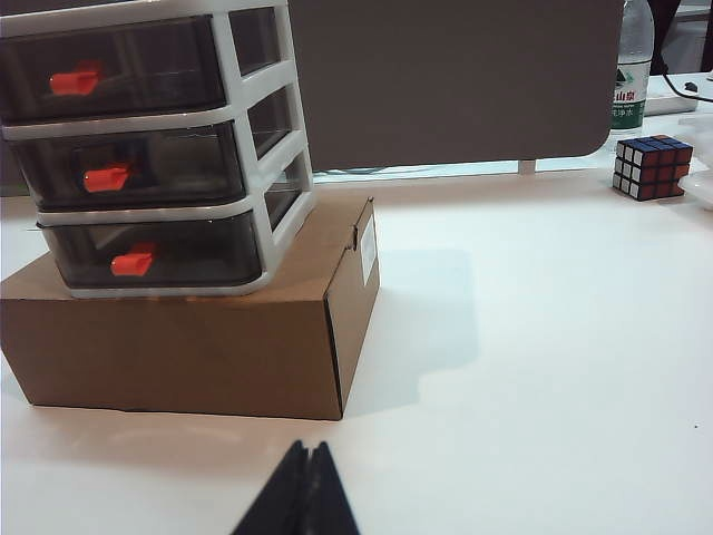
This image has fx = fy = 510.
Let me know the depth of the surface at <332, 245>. 35.3 cm
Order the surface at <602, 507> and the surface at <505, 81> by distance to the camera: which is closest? The surface at <602, 507>
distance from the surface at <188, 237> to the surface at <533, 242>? 37.4 cm
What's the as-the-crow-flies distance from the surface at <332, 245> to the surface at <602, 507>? 22.0 cm
